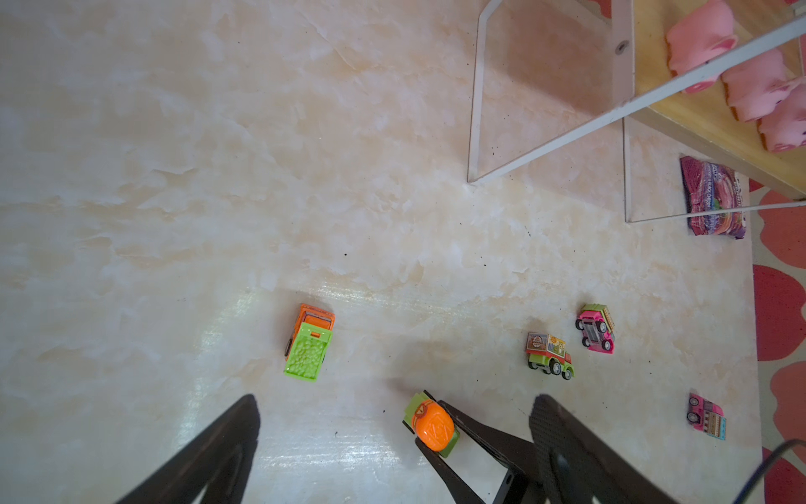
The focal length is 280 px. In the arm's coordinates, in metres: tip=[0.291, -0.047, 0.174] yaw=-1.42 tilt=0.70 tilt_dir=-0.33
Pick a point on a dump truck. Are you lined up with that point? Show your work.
Dump truck: at (307, 345)
Going straight down, the gripper lands at: (331, 341)
Gap right in the picture ≈ -0.017 m
Gap up in the picture ≈ -0.003 m
Picture right, in the arm's axes = (cos(yaw), sin(yaw)) = (cos(-1.42), sin(-1.42)) = (0.150, -0.989)
Picture up, in the arm's axes = (-sin(yaw), cos(yaw)) = (0.989, 0.150)
Move = gap right × picture right + gap up × picture up = -0.017 × (0.150, -0.989) + (-0.003) × (0.989, 0.150) = (-0.006, 0.016) m
Target = tip + move = (0.291, -0.047) + (-0.006, 0.016) = (0.285, -0.031) m
Distance to move = √((-0.006)² + 0.016²) = 0.017 m
Lined up (within 0.02 m)? 0.017 < 0.02, so yes
